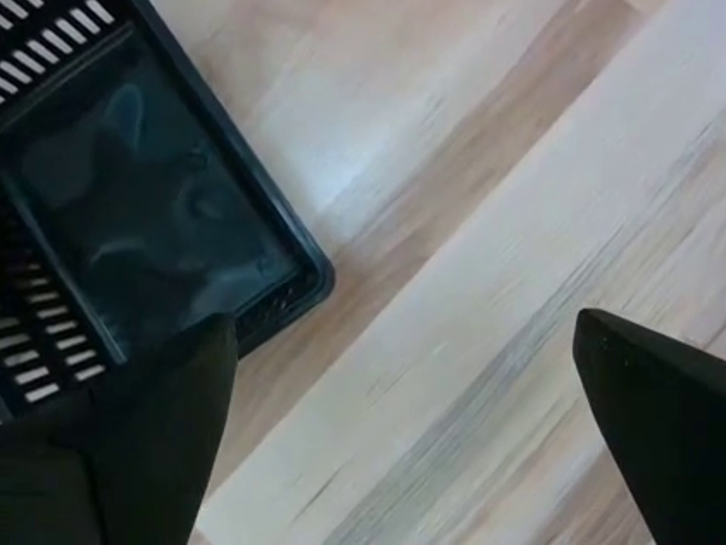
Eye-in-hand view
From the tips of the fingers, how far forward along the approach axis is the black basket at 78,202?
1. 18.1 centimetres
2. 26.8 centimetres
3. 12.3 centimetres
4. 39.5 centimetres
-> 3
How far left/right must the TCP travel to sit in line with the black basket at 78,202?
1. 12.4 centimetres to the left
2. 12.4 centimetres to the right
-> 1
